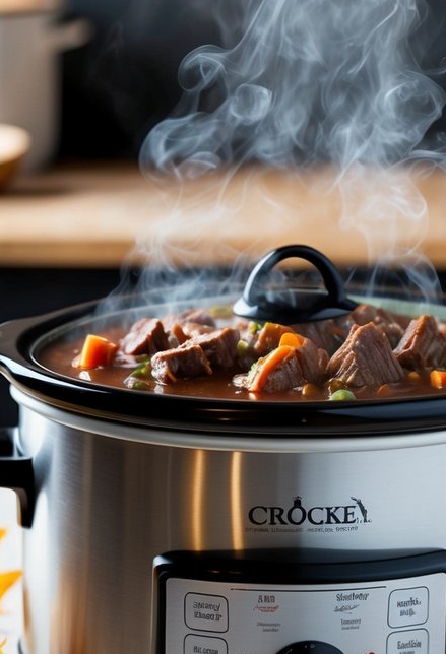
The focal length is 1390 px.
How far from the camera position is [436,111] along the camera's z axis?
3.34 metres

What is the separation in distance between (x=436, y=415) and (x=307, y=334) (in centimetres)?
23

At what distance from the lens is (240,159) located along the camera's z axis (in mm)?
3287

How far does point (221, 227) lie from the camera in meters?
2.66

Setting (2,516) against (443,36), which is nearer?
(2,516)

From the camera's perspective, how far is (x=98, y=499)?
3.04ft

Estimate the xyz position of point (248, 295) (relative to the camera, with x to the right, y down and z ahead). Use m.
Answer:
(0.02, -0.03, 1.10)

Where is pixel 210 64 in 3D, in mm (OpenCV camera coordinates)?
(-30, -635, 3350)

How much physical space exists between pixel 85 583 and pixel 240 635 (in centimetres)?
12

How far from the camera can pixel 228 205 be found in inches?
113

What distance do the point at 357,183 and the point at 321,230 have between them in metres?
0.56

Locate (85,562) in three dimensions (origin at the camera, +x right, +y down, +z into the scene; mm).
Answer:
(-92, 158, 945)

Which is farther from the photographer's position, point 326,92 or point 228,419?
point 326,92

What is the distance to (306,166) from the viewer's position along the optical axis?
325 cm

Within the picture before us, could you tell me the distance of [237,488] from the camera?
0.88 meters

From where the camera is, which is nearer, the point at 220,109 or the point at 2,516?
the point at 2,516

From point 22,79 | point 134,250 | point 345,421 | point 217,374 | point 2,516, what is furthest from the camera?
point 22,79

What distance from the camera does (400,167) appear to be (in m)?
3.31

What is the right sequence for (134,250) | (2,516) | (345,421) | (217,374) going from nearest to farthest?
(345,421)
(217,374)
(2,516)
(134,250)

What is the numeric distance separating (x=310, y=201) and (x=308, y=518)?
2050mm

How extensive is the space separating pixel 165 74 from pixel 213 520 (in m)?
2.50

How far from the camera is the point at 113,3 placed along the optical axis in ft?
10.7

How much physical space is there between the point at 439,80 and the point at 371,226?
547 mm
